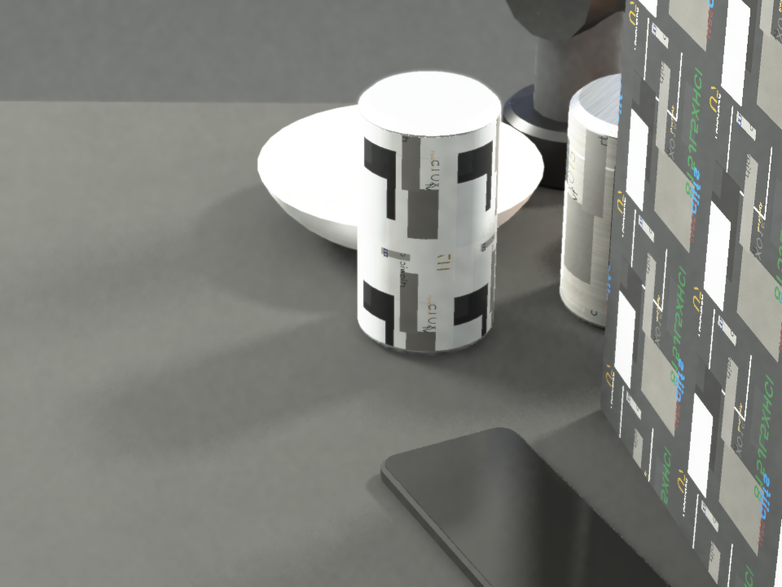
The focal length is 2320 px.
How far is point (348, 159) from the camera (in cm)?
126.2
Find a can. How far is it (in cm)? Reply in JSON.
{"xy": [428, 211], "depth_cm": 106.7}
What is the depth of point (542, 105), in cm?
126.1
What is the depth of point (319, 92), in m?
3.013
